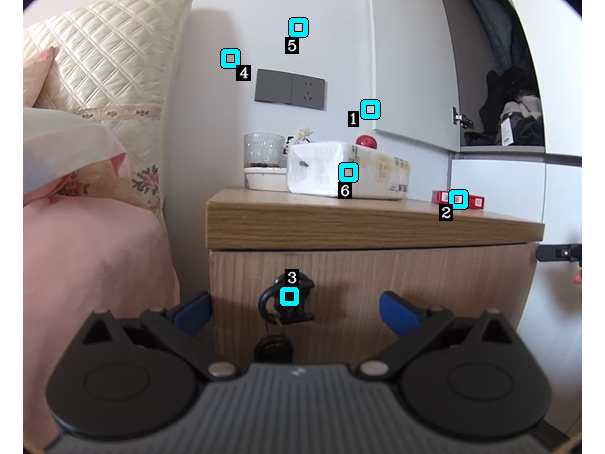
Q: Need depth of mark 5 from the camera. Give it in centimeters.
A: 51.4
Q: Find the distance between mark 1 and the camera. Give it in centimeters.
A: 62.2
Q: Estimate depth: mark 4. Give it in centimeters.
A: 48.8
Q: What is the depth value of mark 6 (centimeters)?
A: 23.9
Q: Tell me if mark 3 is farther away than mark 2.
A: no
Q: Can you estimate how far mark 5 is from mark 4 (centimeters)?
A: 20.0
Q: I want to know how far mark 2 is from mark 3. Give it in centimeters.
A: 34.6
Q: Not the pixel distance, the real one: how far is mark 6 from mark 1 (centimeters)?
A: 49.1
